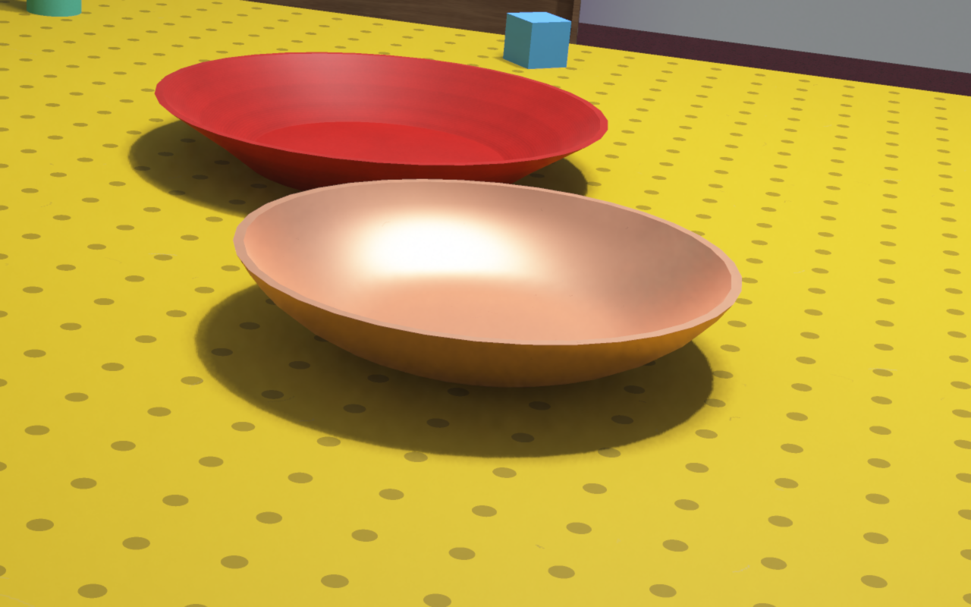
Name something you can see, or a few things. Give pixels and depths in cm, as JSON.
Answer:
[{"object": "plate", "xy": [378, 117], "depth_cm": 74.9}]

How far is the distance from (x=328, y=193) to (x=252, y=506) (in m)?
0.170

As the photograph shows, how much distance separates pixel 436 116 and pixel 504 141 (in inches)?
1.56

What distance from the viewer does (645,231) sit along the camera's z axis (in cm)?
56.6

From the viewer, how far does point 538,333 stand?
52.8 cm

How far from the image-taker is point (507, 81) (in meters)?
0.756

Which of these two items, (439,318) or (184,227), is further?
(184,227)

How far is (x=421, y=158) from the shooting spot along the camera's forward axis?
2.294ft

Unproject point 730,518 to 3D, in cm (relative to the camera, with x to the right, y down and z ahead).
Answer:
(5.9, 5.2, 43.2)

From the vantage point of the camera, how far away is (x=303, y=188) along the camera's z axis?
65.5 centimetres

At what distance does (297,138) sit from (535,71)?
20.6cm

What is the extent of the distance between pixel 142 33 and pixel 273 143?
0.219m

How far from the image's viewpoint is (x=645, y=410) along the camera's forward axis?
49.1cm

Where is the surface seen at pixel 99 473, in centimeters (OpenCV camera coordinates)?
(-9.1, 4.0, 42.5)

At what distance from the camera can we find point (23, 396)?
0.463 m

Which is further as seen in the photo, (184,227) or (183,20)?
(183,20)

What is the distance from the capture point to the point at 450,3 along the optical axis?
2.798 m
